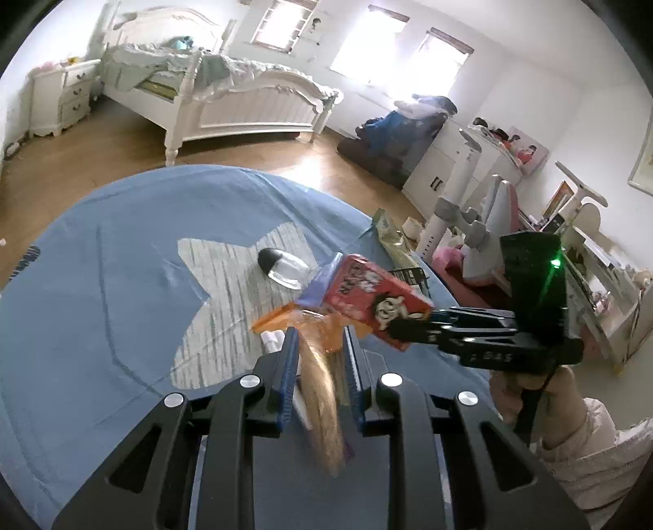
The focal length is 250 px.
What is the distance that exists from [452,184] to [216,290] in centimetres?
91.5

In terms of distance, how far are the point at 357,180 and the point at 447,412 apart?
8.134ft

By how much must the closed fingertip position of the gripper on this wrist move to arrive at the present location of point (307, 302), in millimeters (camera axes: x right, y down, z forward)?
(-10, -9, 77)

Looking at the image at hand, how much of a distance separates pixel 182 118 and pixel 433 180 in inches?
94.85

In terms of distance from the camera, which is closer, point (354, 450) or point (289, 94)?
point (354, 450)

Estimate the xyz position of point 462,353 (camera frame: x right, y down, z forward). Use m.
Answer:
(0.091, 0.052, 0.136)

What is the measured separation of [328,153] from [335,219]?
8.150 ft

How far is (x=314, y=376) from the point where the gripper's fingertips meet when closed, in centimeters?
3.5

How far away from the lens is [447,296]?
362 mm

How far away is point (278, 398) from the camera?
7.3cm

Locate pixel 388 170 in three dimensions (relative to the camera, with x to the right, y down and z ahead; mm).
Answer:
(786, -1183, 2683)

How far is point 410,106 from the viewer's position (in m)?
2.219

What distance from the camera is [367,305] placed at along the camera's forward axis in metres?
0.193

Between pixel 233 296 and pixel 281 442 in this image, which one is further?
pixel 233 296

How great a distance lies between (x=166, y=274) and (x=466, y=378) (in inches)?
13.33

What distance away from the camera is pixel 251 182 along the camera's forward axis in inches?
12.80

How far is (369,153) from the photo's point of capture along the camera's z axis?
2.604m

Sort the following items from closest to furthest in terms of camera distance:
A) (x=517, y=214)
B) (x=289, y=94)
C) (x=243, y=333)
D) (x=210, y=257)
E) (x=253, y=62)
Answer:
1. (x=243, y=333)
2. (x=210, y=257)
3. (x=517, y=214)
4. (x=253, y=62)
5. (x=289, y=94)

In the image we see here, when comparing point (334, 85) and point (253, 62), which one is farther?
point (334, 85)

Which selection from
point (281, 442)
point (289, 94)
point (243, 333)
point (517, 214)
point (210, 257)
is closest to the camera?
point (281, 442)

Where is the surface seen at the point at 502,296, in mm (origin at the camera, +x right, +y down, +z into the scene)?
(652, 88, 725)

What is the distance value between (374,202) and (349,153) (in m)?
0.966

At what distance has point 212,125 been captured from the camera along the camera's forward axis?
1302 mm

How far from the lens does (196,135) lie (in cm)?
125.3

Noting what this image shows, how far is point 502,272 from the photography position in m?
0.672

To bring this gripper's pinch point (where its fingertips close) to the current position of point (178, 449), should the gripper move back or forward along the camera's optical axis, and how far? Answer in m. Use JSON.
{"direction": "back", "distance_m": 0.082}

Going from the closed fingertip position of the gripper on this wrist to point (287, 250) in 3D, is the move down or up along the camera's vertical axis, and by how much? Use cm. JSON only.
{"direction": "up", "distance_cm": 5.9}
